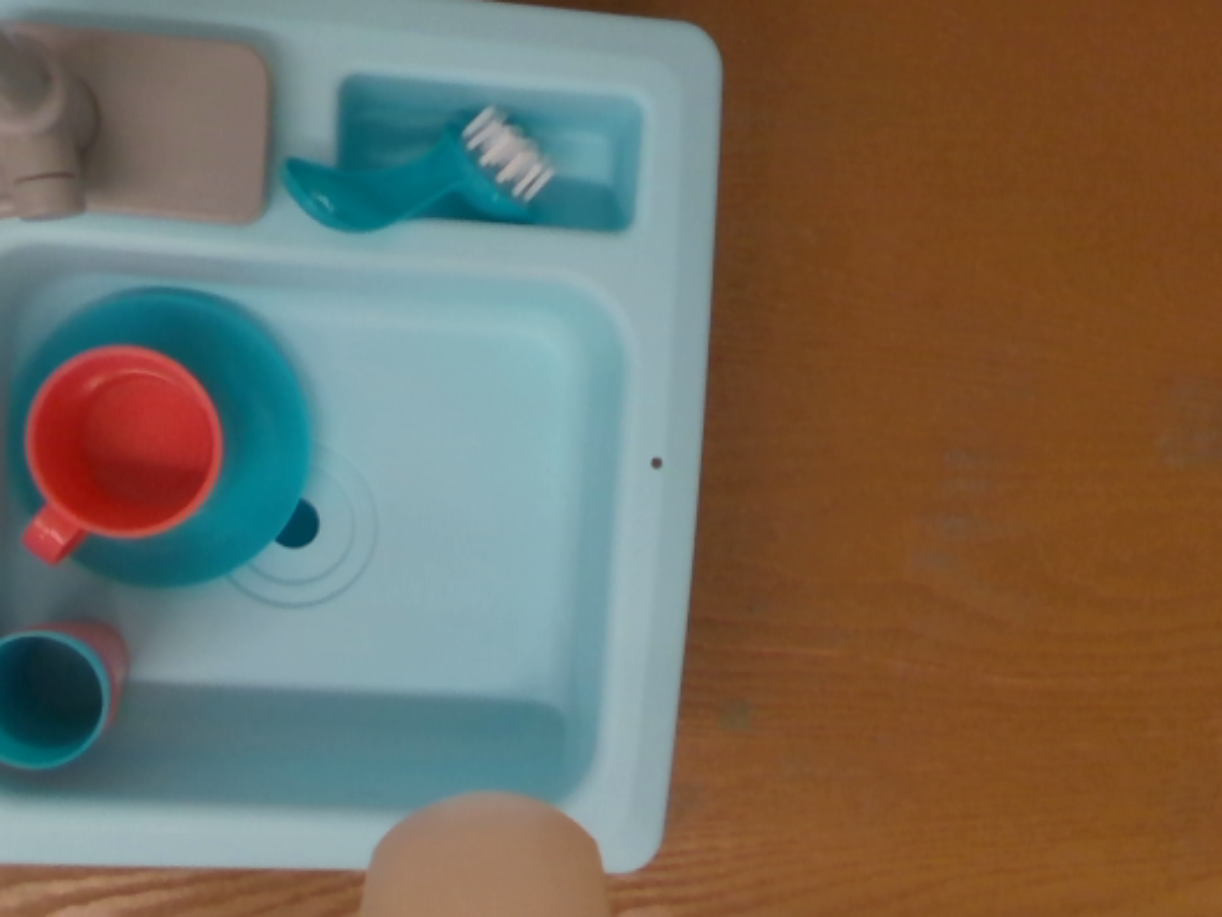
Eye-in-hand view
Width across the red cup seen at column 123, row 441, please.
Approximately 6.4 cm
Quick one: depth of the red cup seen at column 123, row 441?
Approximately 47.7 cm
